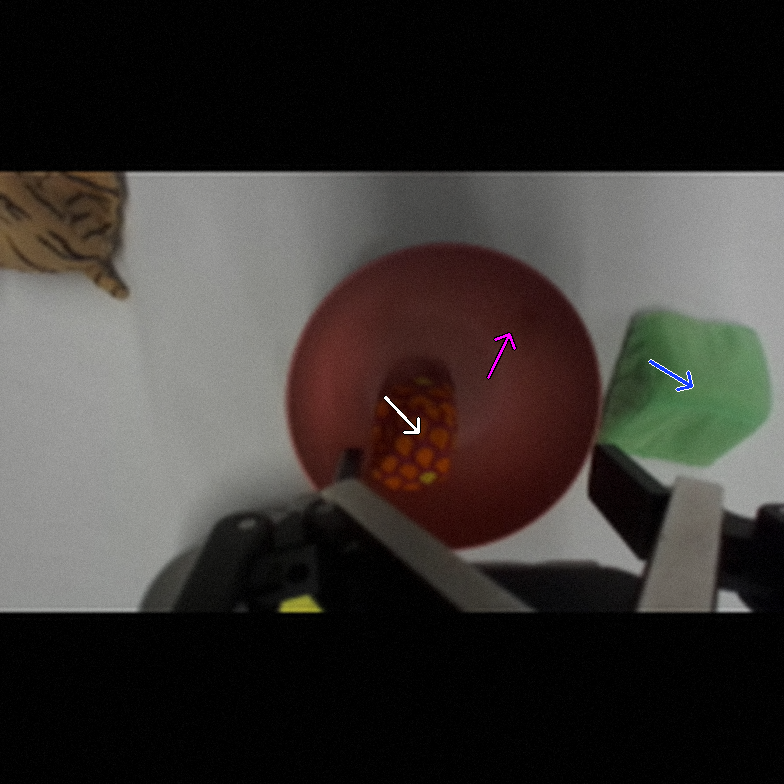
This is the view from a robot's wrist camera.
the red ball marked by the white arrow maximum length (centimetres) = 7.2
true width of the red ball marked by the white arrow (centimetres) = 4.9
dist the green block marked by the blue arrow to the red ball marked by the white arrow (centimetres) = 15.7
